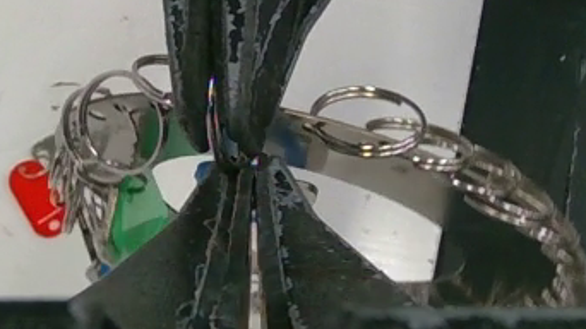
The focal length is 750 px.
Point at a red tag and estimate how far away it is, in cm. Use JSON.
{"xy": [35, 196], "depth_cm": 41.4}
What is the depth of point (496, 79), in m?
0.435
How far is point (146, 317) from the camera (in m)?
0.073
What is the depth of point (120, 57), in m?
0.457
